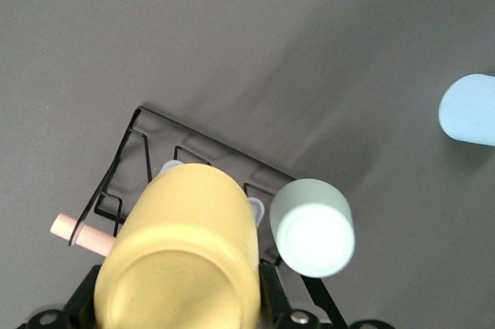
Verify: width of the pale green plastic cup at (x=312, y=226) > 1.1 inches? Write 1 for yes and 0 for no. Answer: 1
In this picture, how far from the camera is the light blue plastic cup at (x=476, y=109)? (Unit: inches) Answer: The depth of the light blue plastic cup at (x=476, y=109) is 14.5 inches.
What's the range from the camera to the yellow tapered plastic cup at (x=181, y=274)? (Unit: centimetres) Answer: Along the camera's viewing axis, the yellow tapered plastic cup at (x=181, y=274) is 12.2 centimetres out.
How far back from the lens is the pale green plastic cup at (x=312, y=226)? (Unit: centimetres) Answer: Relative to the camera, the pale green plastic cup at (x=312, y=226) sits at a depth of 26.9 centimetres.
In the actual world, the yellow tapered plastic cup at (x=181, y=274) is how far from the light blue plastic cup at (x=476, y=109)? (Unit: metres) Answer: Straight-line distance, the yellow tapered plastic cup at (x=181, y=274) to the light blue plastic cup at (x=476, y=109): 0.386 metres.
